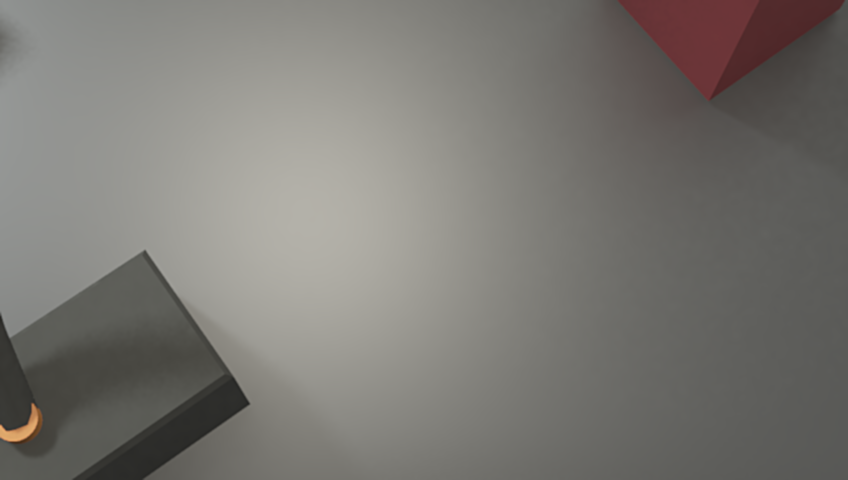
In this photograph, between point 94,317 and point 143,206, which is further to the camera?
point 143,206

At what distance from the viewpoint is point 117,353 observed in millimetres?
402

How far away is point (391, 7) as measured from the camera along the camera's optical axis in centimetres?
50.1

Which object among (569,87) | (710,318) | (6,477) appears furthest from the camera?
(569,87)

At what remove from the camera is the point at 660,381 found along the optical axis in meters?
0.447

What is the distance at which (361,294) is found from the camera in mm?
458

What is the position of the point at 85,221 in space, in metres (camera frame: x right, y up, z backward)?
(-0.131, 0.007, -0.468)

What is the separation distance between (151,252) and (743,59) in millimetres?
238

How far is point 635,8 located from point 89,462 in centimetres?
27.3

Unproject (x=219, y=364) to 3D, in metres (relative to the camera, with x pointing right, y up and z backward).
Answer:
(-0.068, -0.041, -0.401)

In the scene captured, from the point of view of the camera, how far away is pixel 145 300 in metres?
0.409

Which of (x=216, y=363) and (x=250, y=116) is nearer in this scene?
(x=216, y=363)

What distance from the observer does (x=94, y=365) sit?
0.401 metres

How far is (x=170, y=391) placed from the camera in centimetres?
39.8

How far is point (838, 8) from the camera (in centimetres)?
49.7

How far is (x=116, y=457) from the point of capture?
39.2cm

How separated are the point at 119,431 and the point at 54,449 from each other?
2.1cm

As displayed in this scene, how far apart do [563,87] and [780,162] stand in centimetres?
9.0

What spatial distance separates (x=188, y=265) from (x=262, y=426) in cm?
6.9

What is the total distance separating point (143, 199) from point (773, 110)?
0.252m

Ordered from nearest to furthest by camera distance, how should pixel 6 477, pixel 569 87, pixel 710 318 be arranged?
pixel 6 477 < pixel 710 318 < pixel 569 87

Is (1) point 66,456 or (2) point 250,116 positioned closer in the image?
(1) point 66,456

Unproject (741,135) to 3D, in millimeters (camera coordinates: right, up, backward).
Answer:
(126, 41, -482)
